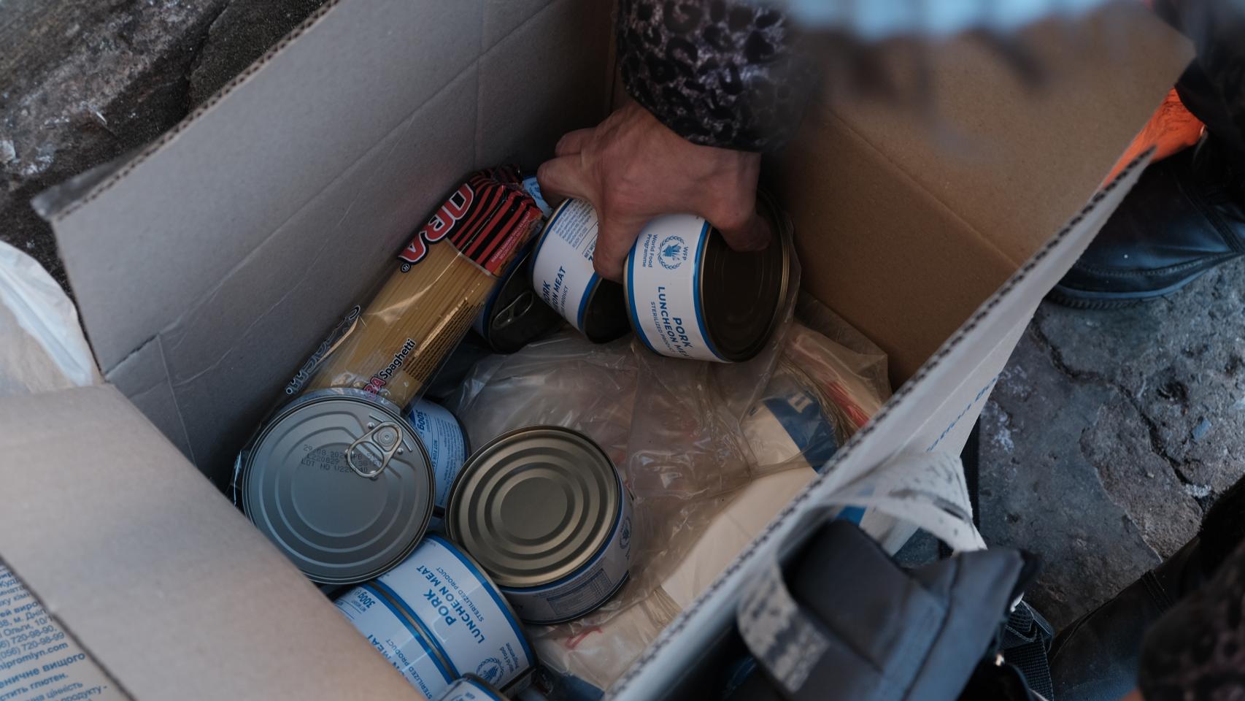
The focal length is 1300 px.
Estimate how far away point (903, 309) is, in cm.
69.5
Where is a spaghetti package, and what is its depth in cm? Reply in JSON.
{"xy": [428, 291], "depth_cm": 67.5}
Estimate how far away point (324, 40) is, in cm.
53.8
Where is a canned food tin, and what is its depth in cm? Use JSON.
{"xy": [546, 521], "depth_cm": 64.3}
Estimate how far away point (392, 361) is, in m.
0.666
